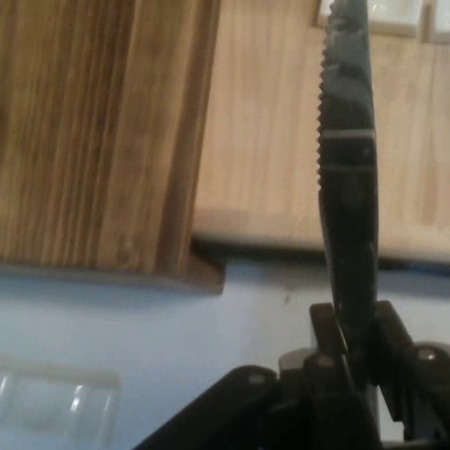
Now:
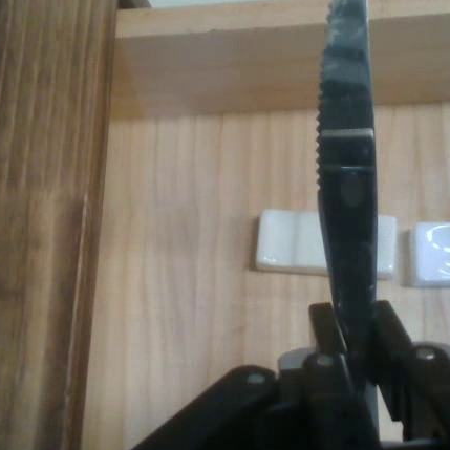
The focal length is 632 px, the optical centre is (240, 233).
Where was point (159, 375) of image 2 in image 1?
[238, 92]
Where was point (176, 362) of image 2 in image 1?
[251, 84]
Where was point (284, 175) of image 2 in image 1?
out of view
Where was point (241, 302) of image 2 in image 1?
[302, 45]
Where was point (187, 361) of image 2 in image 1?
[258, 84]
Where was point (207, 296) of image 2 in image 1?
[276, 39]
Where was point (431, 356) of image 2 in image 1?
on the gripper
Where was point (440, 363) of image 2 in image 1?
on the gripper
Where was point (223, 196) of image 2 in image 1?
out of view
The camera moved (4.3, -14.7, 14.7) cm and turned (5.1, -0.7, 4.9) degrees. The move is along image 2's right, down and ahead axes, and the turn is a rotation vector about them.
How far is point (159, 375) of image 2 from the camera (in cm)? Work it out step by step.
Same point in image 1: (238, 92)
Lens distortion: small
Without the rotation = (238, 92) rotated by (-5.1, 0.7, -4.9) degrees = (236, 150)
Parallax in y = 150 - 375 = -225 px
Pixels from centre = 150 - 233 = -83 px
Depth = (focal length · move down - pixels from centre · move ahead) / parallax = (632 · (-14.7) - (-83) · 14.7) / (-225) = (-9290.4 - (-1220.1)) / (-225) = -8070.3 / (-225) = 35.9 cm
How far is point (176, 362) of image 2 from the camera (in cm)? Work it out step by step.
Same point in image 1: (251, 84)
Lens distortion: small
Without the rotation = (251, 84) rotated by (-5.1, 0.7, -4.9) degrees = (248, 142)
Parallax in y = 142 - 362 = -220 px
Pixels from centre = 142 - 233 = -91 px
Depth = (focal length · move down - pixels from centre · move ahead) / parallax = (632 · (-14.7) - (-91) · 14.7) / (-220) = (-9290.4 - (-1337.7)) / (-220) = -7952.7 / (-220) = 36.1 cm
